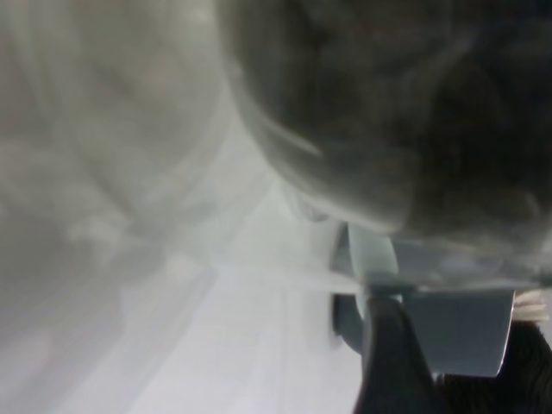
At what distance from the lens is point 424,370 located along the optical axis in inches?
3.64

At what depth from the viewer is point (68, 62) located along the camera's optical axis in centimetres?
10.3

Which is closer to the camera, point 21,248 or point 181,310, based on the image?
point 21,248

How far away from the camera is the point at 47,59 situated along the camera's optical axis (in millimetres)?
99

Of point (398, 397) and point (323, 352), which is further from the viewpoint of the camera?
point (323, 352)

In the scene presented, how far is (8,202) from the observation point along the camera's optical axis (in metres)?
0.10

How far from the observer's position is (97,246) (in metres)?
0.12

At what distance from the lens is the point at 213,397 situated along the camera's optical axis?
185 millimetres

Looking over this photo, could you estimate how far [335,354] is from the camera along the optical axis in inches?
12.39

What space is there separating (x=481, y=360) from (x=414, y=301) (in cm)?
4.1

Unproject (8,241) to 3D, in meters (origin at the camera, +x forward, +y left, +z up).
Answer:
(0.098, 0.050, -0.005)

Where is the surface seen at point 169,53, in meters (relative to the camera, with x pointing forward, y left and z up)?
(0.128, 0.027, 0.038)

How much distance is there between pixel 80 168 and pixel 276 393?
0.16 m

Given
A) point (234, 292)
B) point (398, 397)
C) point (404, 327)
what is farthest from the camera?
point (234, 292)

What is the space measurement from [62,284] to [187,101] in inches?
2.17

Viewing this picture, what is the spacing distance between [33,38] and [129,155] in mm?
34

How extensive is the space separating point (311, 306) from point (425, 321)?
0.06 metres

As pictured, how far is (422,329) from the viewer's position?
25.9 cm

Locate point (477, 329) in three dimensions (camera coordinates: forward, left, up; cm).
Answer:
(25.1, -9.2, -5.5)

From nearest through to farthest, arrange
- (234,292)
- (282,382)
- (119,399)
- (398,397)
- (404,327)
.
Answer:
(398,397) < (404,327) < (119,399) < (234,292) < (282,382)

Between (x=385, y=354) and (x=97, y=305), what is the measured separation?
6.8cm

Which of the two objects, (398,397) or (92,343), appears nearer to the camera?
(398,397)

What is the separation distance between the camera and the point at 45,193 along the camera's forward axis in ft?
0.34
